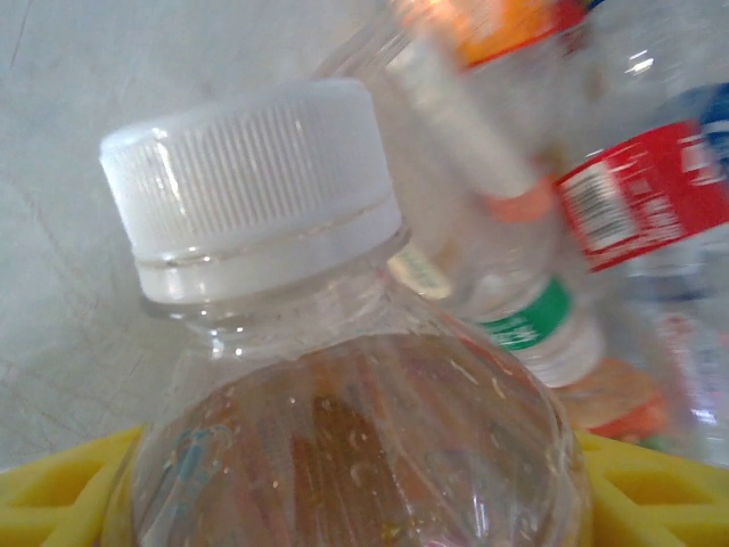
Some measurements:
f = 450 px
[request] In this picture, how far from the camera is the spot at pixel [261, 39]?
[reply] about 173 mm
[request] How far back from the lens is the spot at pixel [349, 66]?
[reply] about 189 mm
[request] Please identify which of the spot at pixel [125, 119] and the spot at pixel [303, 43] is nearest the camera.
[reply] the spot at pixel [125, 119]
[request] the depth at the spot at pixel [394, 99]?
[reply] about 199 mm
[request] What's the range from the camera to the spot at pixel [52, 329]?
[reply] about 144 mm
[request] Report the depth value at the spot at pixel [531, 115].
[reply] about 182 mm
